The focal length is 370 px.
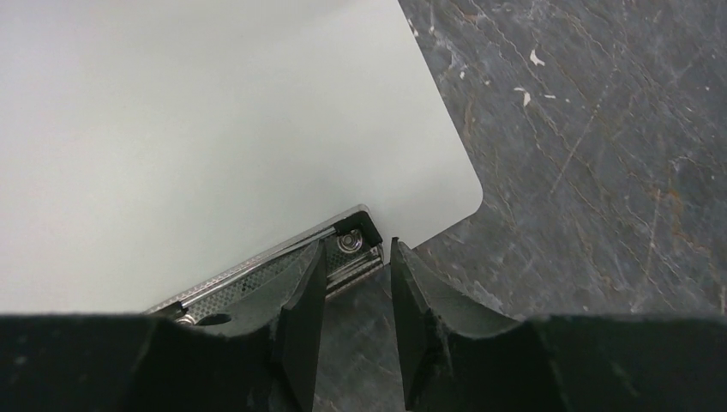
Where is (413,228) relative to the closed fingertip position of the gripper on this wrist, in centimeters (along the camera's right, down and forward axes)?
(2.6, -0.7, 2.4)

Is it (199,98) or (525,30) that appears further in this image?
(525,30)

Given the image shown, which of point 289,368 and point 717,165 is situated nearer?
point 289,368

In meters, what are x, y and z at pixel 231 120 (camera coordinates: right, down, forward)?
(-0.053, -0.035, 0.149)

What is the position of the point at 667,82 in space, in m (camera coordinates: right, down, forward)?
(0.204, -0.083, 0.245)

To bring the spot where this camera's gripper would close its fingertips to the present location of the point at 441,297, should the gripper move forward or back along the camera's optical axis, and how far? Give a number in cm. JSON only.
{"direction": "back", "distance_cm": 6.2}

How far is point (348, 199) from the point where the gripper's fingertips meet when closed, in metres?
0.03

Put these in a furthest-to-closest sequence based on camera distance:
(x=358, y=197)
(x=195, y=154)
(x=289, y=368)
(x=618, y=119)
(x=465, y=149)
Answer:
(x=618, y=119) > (x=465, y=149) > (x=358, y=197) > (x=195, y=154) > (x=289, y=368)

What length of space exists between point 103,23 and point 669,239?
323 mm

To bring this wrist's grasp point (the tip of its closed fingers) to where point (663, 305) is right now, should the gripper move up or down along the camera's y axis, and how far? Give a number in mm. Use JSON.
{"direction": "down", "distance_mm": 45}

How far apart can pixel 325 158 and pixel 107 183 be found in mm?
82

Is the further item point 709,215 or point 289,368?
point 709,215

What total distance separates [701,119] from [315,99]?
272 millimetres

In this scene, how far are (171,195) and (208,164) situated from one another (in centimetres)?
1.8

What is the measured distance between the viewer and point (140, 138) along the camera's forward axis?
0.14 metres

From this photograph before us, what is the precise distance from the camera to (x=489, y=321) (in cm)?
7.1

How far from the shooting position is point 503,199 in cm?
19.2

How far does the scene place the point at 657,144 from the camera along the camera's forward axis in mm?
237

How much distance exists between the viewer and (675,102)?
246 millimetres

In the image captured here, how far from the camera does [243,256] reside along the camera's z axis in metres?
0.15

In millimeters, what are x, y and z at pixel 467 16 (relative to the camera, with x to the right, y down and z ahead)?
(55, -99, 192)

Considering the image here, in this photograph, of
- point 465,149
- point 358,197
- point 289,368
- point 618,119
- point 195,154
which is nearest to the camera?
point 289,368

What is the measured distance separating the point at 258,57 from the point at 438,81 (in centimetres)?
8.6

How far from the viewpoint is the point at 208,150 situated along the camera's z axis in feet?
0.48

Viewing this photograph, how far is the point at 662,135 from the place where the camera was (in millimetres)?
240

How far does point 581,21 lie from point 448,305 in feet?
0.73

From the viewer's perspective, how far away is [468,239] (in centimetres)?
18.4
